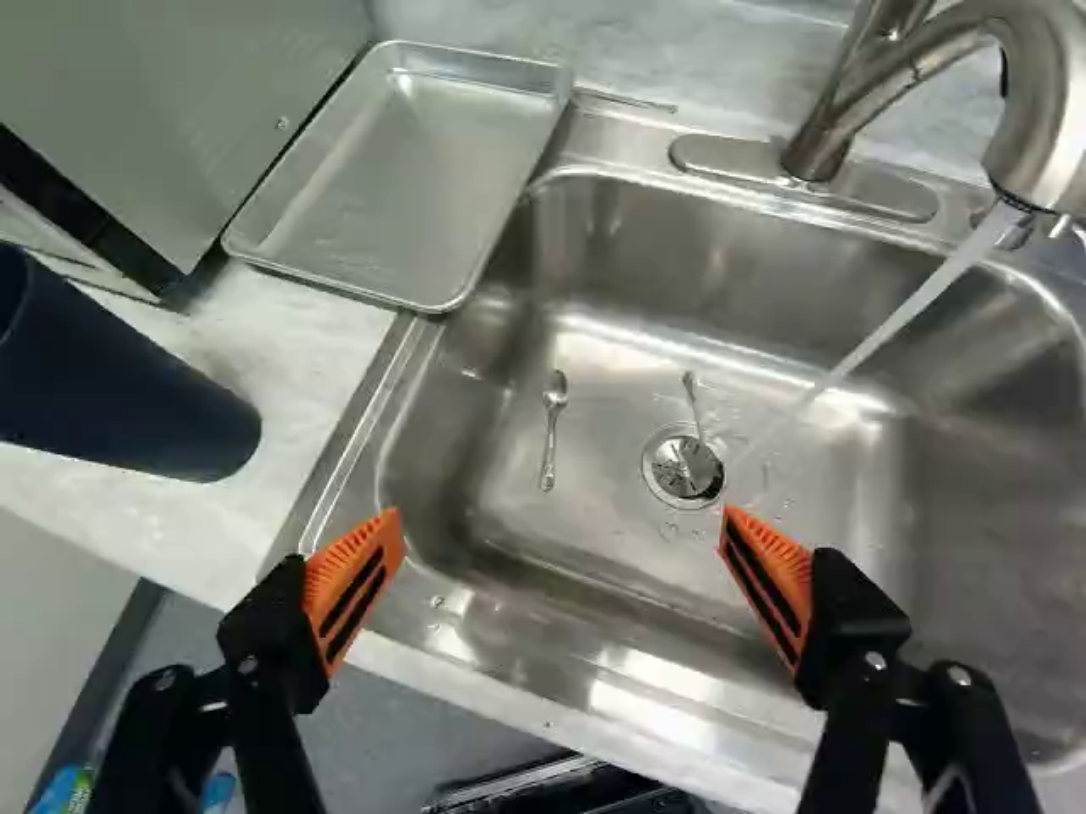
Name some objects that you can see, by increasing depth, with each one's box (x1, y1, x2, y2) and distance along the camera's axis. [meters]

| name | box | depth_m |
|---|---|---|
| metal baking tray | [222, 41, 572, 312] | 0.398 |
| stainless steel sink | [280, 107, 1086, 804] | 0.531 |
| metal spoon | [540, 370, 568, 492] | 0.542 |

